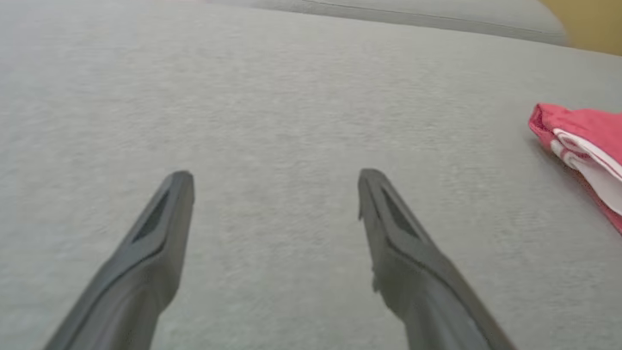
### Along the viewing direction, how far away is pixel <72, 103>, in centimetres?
21.4 cm.

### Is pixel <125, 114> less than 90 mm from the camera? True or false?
false

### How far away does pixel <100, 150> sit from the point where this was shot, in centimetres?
Somewhere near 19.5 cm.

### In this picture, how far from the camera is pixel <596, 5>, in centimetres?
Estimated at 70.7 cm.

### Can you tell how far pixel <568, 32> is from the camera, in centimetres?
Looks like 75.1 cm.

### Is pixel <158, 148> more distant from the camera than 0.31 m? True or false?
false

